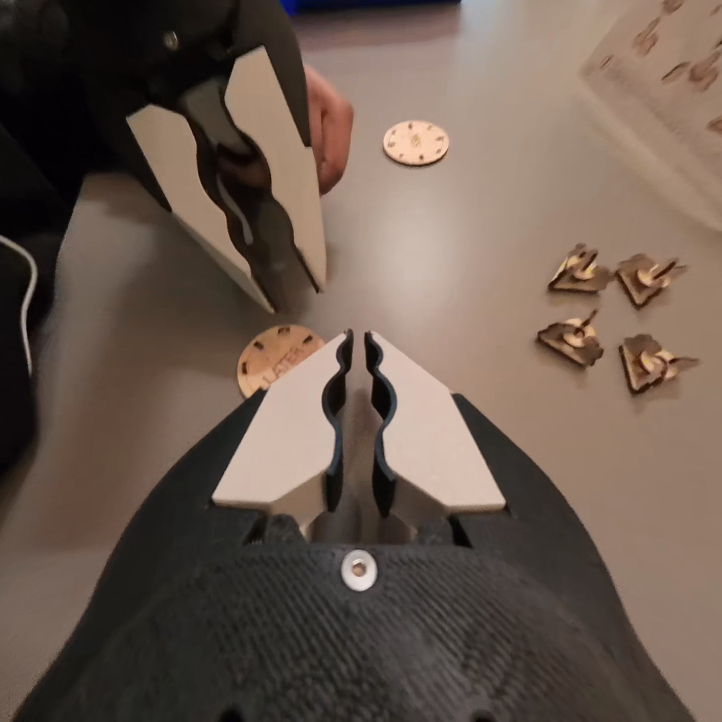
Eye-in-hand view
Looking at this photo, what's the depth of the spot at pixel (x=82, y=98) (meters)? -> 0.232 meters
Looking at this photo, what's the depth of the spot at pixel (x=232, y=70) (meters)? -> 0.130 meters
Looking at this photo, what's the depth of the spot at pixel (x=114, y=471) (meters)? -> 0.154 meters
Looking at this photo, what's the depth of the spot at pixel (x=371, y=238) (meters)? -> 0.212 meters
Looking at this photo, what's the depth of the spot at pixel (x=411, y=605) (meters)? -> 0.046 meters
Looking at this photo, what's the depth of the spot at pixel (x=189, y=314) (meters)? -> 0.191 meters
